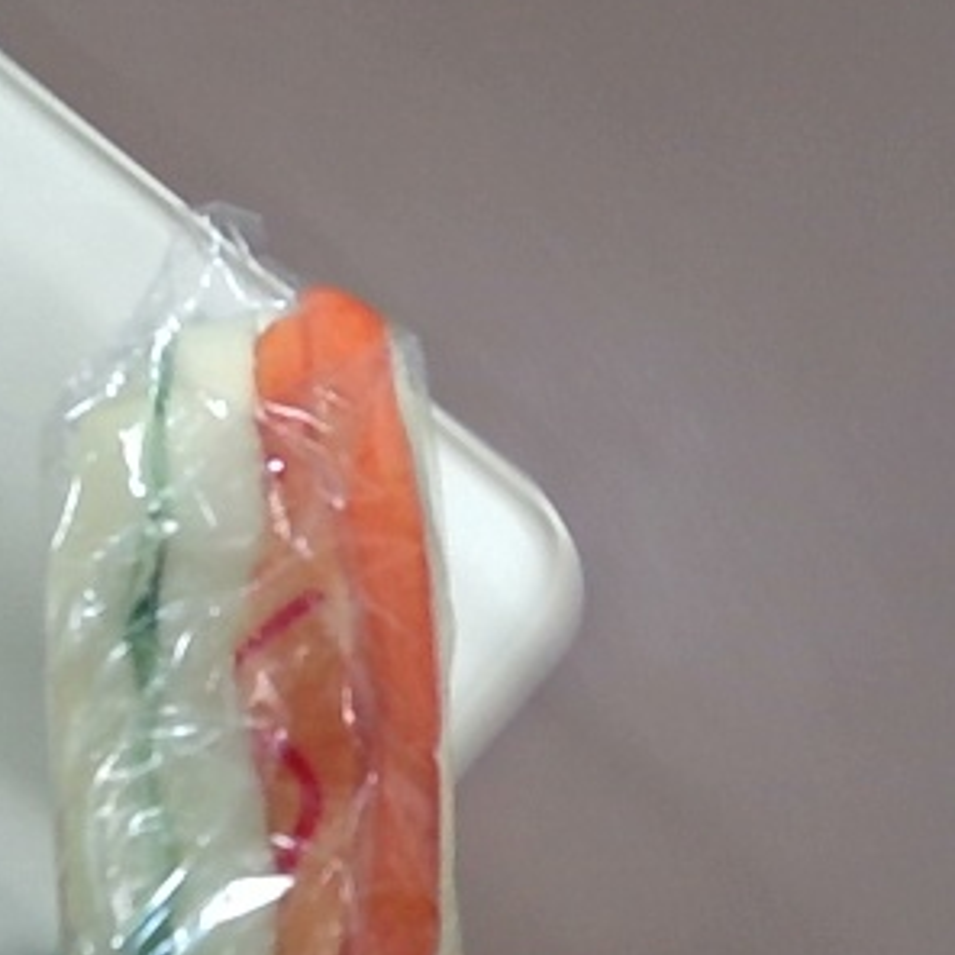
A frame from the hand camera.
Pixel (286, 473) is 268 mm above the tabletop.
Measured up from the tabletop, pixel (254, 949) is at 293 mm.
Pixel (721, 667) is 0 mm above the tabletop.
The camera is 410 mm above the tabletop.
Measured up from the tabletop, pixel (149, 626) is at 275 mm.
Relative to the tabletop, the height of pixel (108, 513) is 268 mm.
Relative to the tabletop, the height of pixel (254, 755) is 283 mm.
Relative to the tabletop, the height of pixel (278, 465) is 268 mm.
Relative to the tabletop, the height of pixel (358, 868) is 288 mm.
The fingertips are 258 mm off the tabletop.
